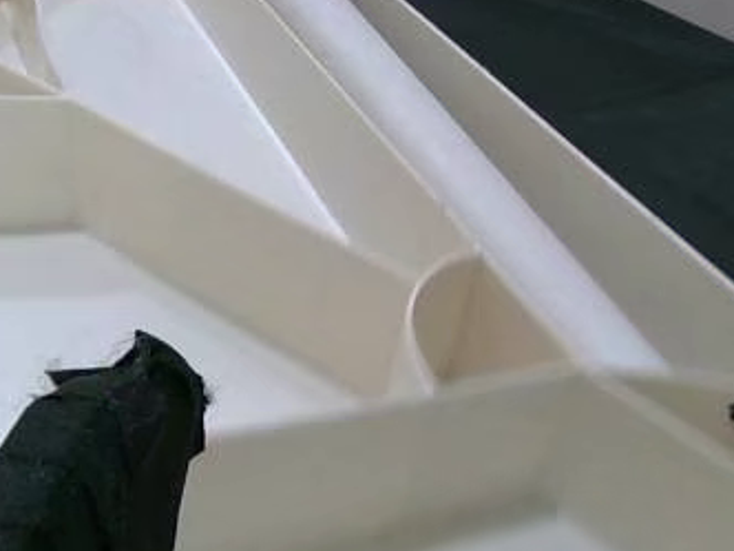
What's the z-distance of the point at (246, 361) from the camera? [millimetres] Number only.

205

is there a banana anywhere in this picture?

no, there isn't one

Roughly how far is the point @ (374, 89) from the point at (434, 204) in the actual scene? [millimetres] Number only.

51

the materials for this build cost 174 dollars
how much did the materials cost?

174 dollars

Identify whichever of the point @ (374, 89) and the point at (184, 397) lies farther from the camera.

point @ (374, 89)

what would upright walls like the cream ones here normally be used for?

they're normally used to divide a space into separate sections.

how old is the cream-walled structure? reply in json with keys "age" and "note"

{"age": null, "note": "can't tell its age from the photo"}

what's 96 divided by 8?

12

